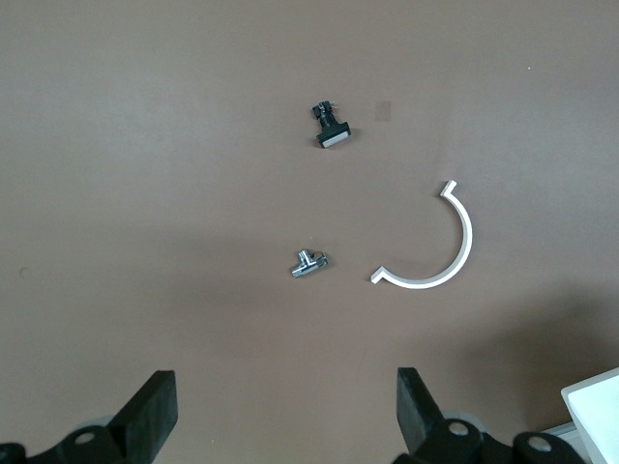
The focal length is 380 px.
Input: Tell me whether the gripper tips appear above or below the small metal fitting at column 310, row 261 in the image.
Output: below
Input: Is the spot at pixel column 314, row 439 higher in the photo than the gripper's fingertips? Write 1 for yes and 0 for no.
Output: 0
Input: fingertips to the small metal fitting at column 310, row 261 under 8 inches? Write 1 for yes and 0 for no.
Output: 0
